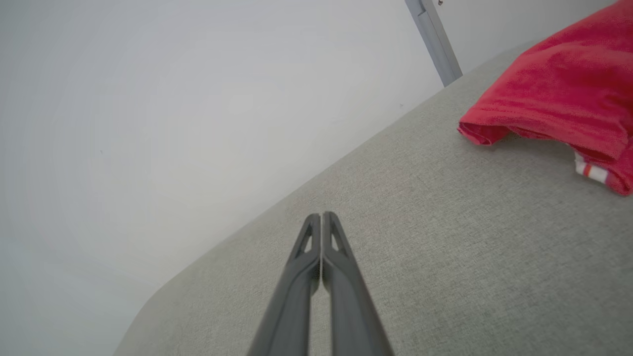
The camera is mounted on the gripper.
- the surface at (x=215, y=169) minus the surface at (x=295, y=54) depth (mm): 88
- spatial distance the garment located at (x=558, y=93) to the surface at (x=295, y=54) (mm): 467
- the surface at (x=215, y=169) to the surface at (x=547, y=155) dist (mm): 612
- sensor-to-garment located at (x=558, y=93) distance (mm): 172
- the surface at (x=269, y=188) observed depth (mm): 655
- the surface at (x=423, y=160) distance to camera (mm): 288
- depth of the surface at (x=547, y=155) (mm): 197
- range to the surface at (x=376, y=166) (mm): 340
